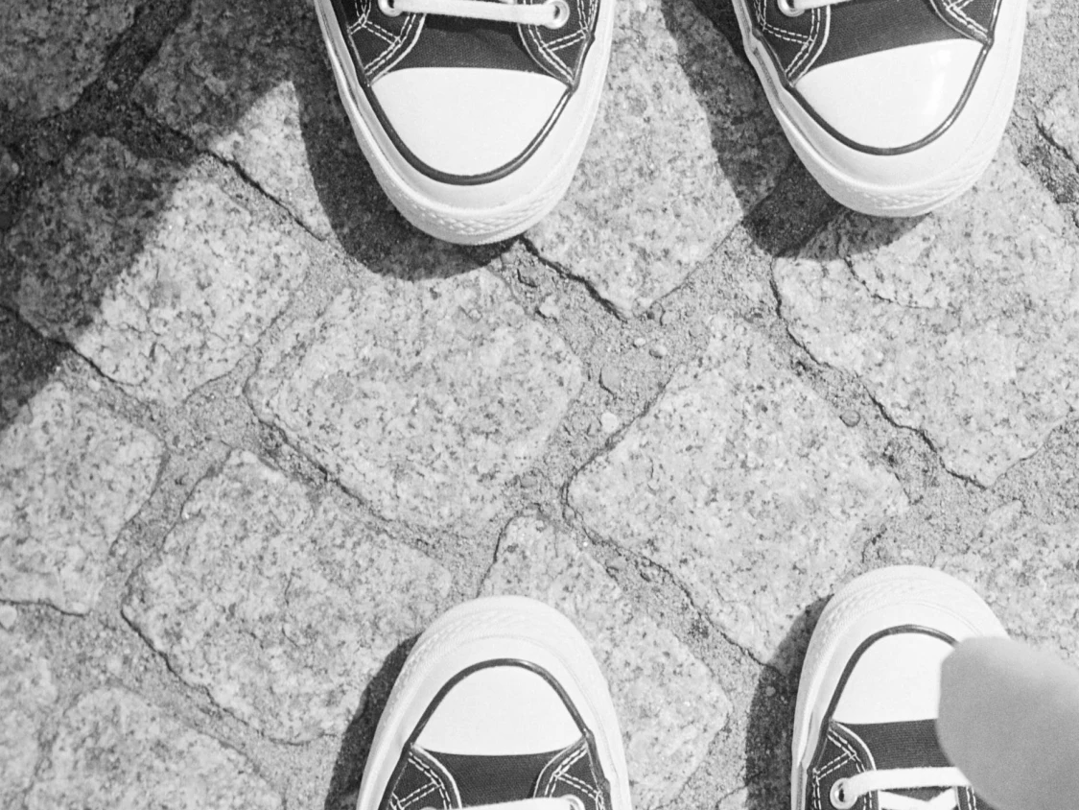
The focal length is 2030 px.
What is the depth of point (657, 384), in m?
0.785
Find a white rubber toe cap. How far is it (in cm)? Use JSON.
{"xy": [466, 116], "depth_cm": 75.1}
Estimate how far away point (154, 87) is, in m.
0.787
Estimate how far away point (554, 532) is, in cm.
78.0
